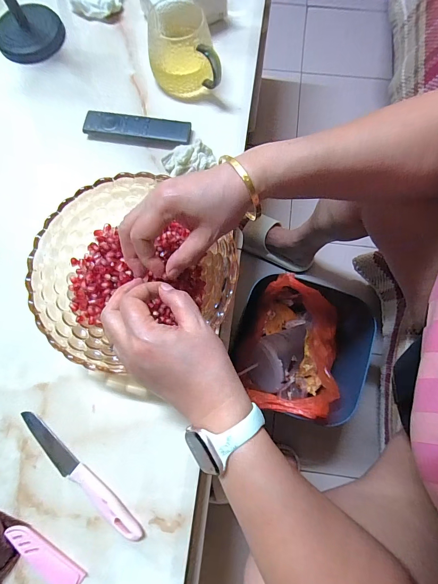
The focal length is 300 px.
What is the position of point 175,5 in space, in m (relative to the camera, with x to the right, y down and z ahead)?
(-0.060, -0.396, 0.421)

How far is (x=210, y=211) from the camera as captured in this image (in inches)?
10.68

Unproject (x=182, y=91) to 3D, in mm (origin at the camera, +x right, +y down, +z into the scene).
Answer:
(-56, -310, 471)

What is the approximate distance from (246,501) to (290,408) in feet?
0.688

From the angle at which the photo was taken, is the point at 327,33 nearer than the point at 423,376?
No

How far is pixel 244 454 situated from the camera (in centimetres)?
23.5

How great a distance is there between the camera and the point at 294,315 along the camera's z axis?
67.6cm

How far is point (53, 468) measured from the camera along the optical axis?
356 mm

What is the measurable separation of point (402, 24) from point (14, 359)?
3.586ft

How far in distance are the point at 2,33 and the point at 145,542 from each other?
75.8 cm

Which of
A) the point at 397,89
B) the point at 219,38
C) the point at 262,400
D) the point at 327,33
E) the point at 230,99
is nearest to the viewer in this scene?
the point at 262,400

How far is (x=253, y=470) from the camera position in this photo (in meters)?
0.232

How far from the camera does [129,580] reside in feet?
1.077

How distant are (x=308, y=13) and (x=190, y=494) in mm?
1577

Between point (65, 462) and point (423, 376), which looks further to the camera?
point (65, 462)

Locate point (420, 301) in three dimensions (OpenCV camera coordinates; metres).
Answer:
(0.299, 0.015, 0.453)

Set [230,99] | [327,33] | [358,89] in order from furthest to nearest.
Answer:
[327,33], [358,89], [230,99]

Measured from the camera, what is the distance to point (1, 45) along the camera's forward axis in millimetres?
494

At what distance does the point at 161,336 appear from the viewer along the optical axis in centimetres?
24.6

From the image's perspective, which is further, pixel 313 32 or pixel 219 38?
pixel 313 32

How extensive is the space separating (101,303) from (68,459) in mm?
186

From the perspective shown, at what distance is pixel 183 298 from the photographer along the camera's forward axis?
10.87 inches

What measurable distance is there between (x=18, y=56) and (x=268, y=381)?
2.329ft
